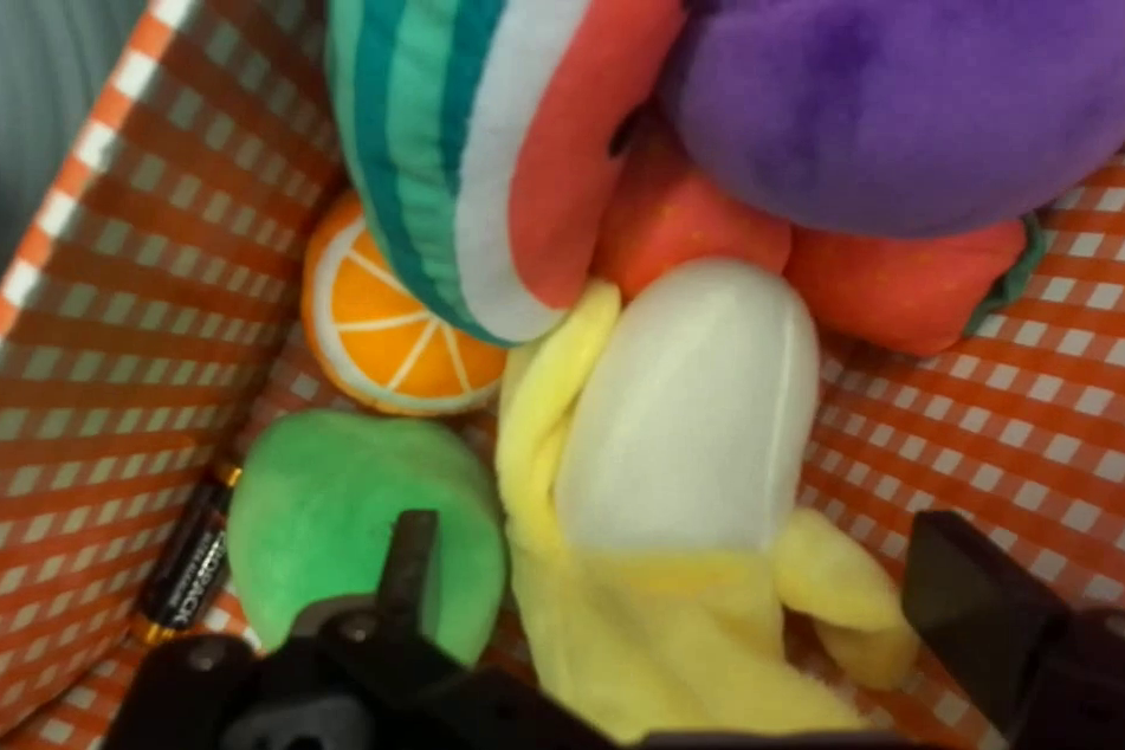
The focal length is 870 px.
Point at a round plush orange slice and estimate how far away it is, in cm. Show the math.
Location: (390, 337)
Endpoints: (306, 251), (459, 413)
Span in the image = √((459 - 306)² + (413 - 251)²) = 223 px
Real span ≈ 4.8 cm
Depth = focal length · real span / span in the image = 870 · 4.8 / 223 = 18.7 cm
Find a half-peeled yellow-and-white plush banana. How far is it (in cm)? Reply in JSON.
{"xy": [681, 496], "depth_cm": 15.4}
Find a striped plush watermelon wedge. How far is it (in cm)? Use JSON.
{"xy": [479, 153], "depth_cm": 11.6}
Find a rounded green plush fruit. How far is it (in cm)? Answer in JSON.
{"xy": [363, 509], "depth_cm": 17.0}
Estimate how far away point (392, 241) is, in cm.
13.8
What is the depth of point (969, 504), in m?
0.179
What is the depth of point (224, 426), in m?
0.209
